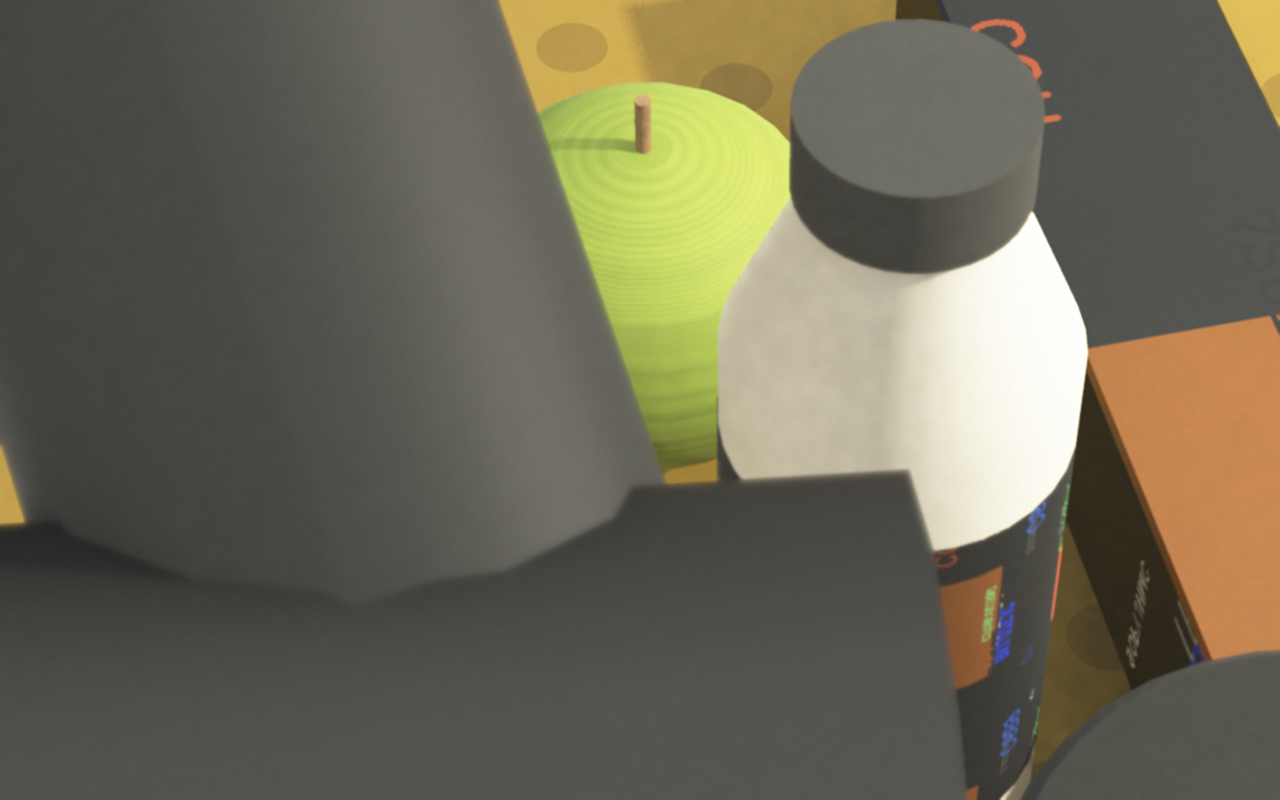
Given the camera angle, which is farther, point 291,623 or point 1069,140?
point 1069,140

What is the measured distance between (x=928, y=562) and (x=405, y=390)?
0.041 metres

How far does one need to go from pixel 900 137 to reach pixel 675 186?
112 millimetres

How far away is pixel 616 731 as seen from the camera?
23.3cm

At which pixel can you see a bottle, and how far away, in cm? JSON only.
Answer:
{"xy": [923, 343], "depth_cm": 39.4}

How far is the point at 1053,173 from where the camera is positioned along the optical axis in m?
0.518

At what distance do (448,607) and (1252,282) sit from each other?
0.285 meters

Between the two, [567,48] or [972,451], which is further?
[567,48]

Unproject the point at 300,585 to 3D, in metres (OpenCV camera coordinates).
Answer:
(-0.025, 0.014, 0.242)

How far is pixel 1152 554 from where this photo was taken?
47.4cm

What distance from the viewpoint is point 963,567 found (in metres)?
0.418

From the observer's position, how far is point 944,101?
38.7cm

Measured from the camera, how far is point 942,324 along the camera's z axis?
0.393 metres

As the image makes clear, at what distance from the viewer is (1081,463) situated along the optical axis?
1.654ft

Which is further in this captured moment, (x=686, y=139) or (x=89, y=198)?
(x=686, y=139)

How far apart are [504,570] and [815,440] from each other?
0.164 m

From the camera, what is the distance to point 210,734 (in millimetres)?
234

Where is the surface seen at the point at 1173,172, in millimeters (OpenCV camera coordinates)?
(84, -36, 517)
